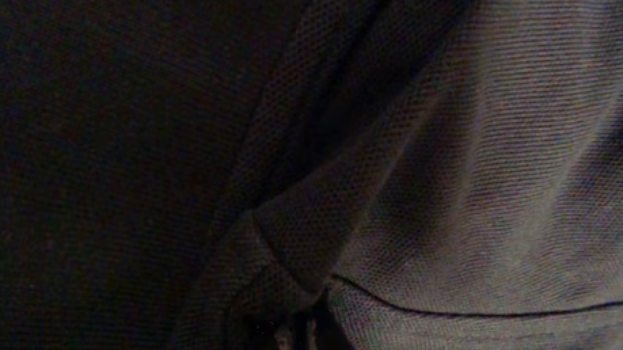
Query: How much distance separates the camera from the spot at pixel (82, 327)? Round it.
Result: 0.08 m
Query: Estimate the distance between the camera and the spot at pixel (6, 228). Round it.
Result: 0.08 m
Query: please estimate depth for the spot at pixel (255, 251)
Round it.
Result: 0.09 m
Query: Does the camera see the spot at pixel (521, 209) from a shorter distance than the spot at pixel (114, 125)?
Result: no
Query: Straight-line distance, the spot at pixel (6, 228) to the spot at pixel (84, 68)? Round it.
Result: 0.03 m
Query: Quick one: depth of the spot at pixel (84, 68)? Round it.
Result: 0.08 m
Query: Checking: how far is the spot at pixel (82, 269) from my camera right now? Round it.
Result: 0.08 m
Query: What is the Euclidean distance between the spot at pixel (521, 209) and the spot at pixel (255, 251)? Round it.
Result: 0.07 m
